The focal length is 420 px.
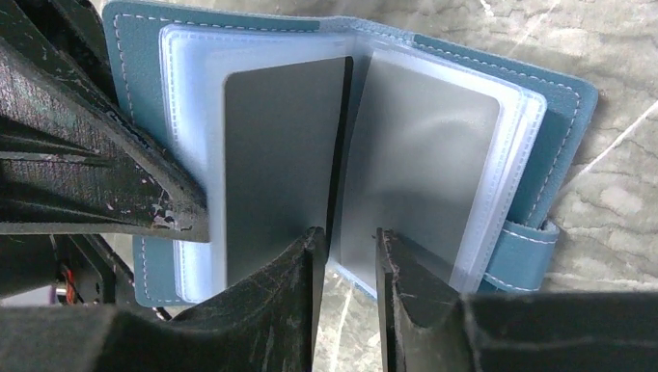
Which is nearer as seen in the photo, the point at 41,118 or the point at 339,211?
the point at 41,118

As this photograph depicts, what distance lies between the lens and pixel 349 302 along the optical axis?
0.611ft

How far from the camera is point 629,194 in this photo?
10.7 centimetres

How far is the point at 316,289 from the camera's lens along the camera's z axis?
0.13m

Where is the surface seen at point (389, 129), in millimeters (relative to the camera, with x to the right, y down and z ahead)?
(20, -19, 137)

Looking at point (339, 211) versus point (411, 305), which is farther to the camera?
point (339, 211)

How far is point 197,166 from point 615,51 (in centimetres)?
12.0

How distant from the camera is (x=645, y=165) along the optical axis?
0.10 meters

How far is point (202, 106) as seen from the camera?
0.12 m

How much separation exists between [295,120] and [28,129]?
0.07 m

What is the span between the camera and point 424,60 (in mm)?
123

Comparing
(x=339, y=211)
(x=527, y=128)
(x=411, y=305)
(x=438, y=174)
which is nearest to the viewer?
(x=411, y=305)

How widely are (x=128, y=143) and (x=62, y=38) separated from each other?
0.04 metres

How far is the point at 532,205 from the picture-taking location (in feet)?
0.39

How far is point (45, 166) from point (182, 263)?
0.05 m

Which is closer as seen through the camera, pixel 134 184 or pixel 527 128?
pixel 527 128

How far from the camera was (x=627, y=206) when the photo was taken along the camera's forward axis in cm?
10.8

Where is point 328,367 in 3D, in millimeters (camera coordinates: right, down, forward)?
(0, 88, 203)

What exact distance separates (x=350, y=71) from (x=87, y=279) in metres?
0.34

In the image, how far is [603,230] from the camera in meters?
0.11

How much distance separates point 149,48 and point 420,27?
85mm

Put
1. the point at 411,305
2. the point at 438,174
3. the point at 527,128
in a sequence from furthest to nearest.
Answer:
the point at 438,174 > the point at 527,128 > the point at 411,305

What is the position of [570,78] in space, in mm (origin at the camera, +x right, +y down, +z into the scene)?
(65, -29, 106)
